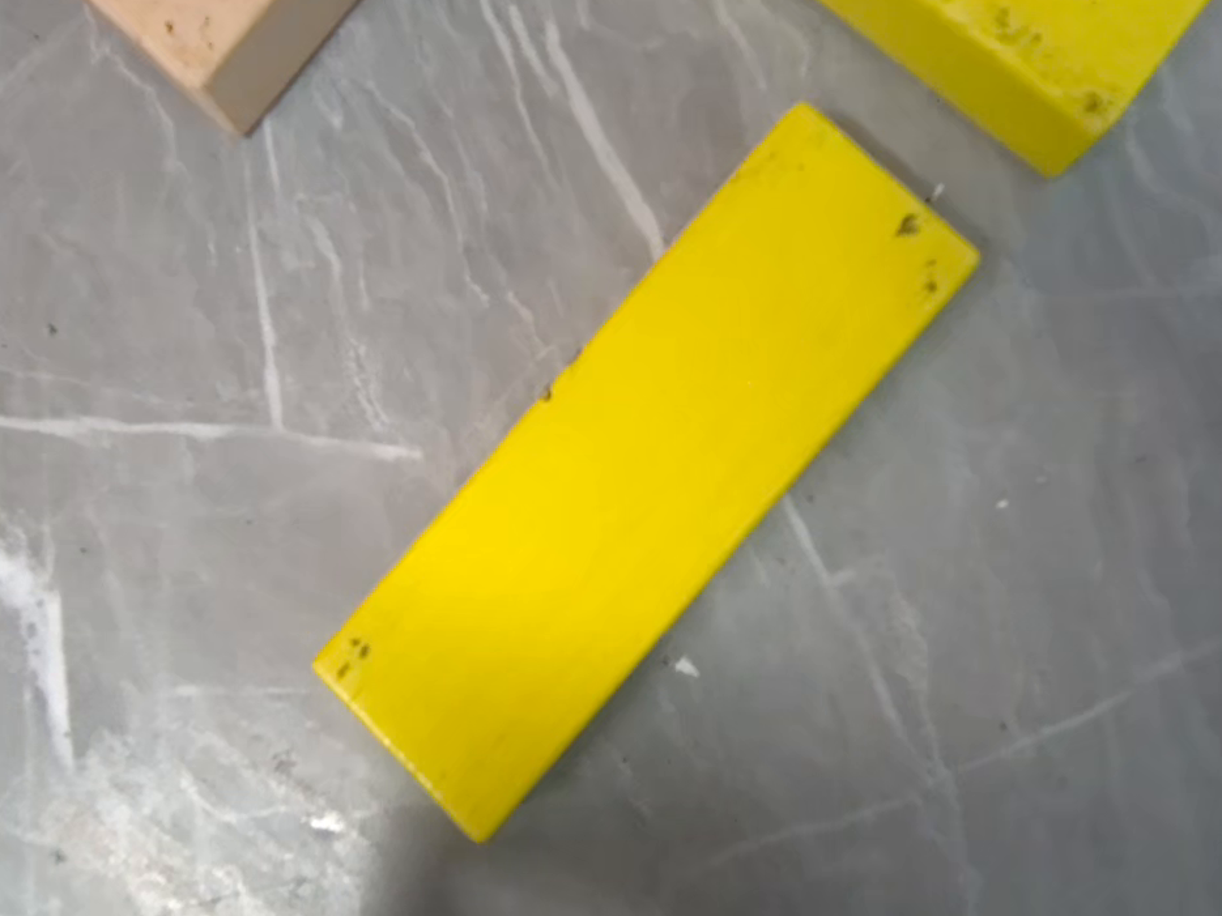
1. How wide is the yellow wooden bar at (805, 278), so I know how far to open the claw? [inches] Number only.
1.2
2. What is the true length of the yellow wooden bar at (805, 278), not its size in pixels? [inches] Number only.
3.6
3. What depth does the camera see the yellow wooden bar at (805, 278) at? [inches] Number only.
4.4
